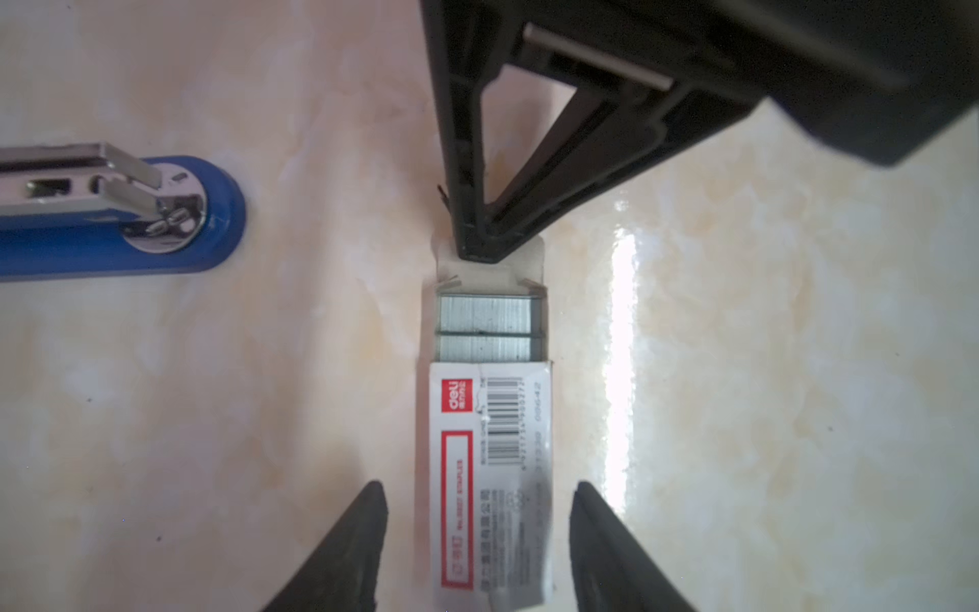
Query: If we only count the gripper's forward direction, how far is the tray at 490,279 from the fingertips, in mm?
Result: 54 mm
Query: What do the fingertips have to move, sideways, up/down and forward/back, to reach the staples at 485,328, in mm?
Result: 4 mm to the right, 25 mm up and 45 mm forward
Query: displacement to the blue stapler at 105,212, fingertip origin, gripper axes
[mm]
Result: 107 mm to the left, 66 mm up and 40 mm forward
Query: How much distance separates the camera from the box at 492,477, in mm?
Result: 108 mm
